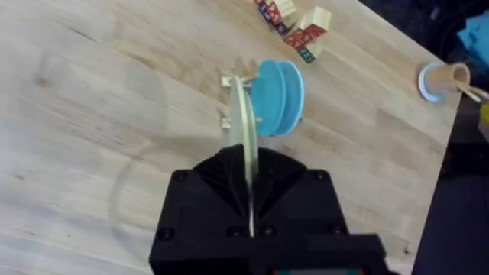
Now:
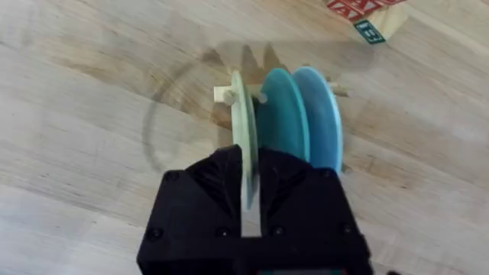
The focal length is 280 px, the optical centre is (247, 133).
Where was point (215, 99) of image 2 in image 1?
[223, 84]
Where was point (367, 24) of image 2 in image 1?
[306, 50]
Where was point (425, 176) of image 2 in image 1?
[344, 144]
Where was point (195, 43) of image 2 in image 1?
[210, 51]
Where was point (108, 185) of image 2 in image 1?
[145, 138]
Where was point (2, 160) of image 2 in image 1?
[72, 115]
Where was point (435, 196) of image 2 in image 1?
[351, 158]
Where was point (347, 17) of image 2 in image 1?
[294, 46]
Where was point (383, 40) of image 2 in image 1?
[313, 59]
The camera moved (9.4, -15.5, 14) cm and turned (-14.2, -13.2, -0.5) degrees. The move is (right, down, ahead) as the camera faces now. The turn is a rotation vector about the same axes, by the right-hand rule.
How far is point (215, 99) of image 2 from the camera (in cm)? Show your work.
Match in image 1: (223, 84)
Lens distortion: small
With the camera's turn undone = (223, 84) rotated by (14.2, 13.2, 0.5) degrees = (290, 7)
Parallax in y = 7 - 99 = -92 px
Pixels from centre = 7 - 133 = -126 px
Depth = (focal length * move down - pixels from centre * move ahead) / parallax = (280 * (-15.5) - (-126) * 14) / (-92) = (-4340 - (-1764)) / (-92) = -2576 / (-92) = 28.0 cm
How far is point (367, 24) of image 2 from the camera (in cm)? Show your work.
Match in image 1: (306, 50)
Lens distortion: small
With the camera's turn undone = (306, 50) rotated by (14.2, 13.2, 0.5) degrees = (392, -44)
Parallax in y = -44 - 24 = -68 px
Pixels from centre = -44 - 133 = -177 px
Depth = (focal length * move down - pixels from centre * move ahead) / parallax = (280 * (-15.5) - (-177) * 14) / (-68) = (-4340 - (-2478)) / (-68) = -1862 / (-68) = 27.4 cm
